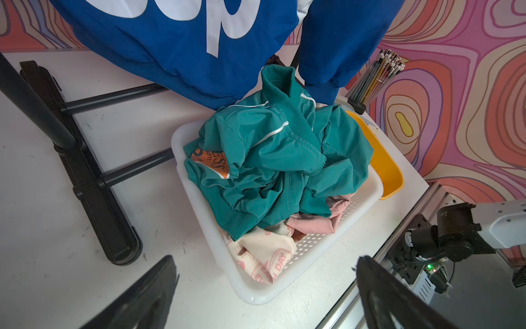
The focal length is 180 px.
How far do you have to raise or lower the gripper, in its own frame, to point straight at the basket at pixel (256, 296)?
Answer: 5.5in down
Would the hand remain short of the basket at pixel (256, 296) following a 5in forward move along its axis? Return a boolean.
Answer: False
